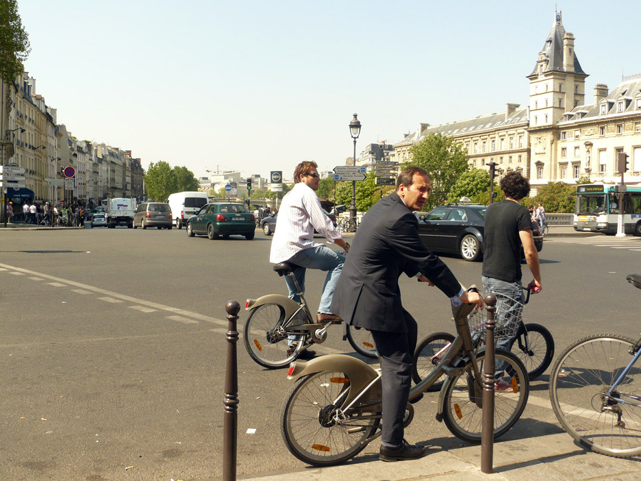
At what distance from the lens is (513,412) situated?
4219 mm

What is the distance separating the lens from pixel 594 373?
3957mm

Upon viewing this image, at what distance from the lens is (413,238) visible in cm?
356

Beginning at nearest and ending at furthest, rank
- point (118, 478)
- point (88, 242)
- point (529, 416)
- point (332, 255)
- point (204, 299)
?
point (118, 478) < point (529, 416) < point (332, 255) < point (204, 299) < point (88, 242)

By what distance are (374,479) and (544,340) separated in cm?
265

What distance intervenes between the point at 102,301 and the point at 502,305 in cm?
646

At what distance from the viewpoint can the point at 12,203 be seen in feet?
173

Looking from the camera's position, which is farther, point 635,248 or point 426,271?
point 635,248

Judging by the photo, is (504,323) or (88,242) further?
(88,242)

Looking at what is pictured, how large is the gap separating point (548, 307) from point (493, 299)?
645 centimetres

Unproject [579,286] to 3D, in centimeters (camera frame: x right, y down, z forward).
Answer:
(479, 86, 1217)

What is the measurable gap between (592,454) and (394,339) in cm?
143

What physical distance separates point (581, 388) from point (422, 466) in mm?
1167

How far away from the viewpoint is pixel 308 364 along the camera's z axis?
3645 mm

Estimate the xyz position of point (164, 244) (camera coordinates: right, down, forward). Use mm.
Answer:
(-5512, 133, 23266)

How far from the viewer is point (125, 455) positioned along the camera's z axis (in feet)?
12.6

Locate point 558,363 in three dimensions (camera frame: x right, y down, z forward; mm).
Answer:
(1476, 762, 4078)

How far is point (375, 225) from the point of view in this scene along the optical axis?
11.8 feet

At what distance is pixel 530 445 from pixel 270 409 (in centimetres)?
180

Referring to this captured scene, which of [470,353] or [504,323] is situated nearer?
[470,353]

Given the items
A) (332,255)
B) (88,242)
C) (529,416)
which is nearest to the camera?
(529,416)

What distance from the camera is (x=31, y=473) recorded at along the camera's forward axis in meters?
3.56

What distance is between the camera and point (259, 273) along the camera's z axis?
13859mm
